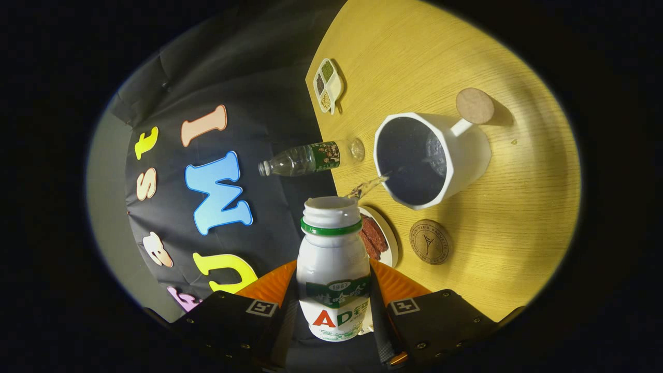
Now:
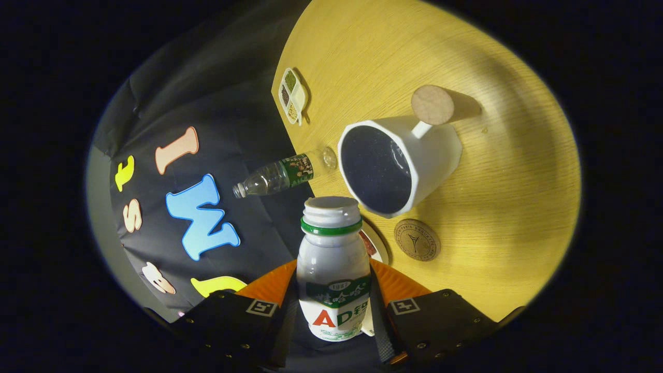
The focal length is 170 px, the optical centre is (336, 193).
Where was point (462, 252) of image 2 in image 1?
[472, 260]
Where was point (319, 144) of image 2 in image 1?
[349, 134]
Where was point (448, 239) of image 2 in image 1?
[461, 244]
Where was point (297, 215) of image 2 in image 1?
hidden
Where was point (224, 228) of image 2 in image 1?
[238, 206]
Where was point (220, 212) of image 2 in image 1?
[238, 189]
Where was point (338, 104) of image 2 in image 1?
[375, 97]
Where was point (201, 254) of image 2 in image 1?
[210, 229]
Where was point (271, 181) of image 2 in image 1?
[297, 163]
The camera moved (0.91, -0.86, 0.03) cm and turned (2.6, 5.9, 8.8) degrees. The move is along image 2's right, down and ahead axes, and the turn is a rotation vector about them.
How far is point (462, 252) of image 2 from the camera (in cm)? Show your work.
Same point in image 1: (472, 260)
Lens distortion: too large to triangulate
Estimated depth ≈ 16.6 cm
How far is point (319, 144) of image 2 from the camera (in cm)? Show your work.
Same point in image 1: (349, 134)
Lens distortion: too large to triangulate
Estimated depth ≈ 39.3 cm
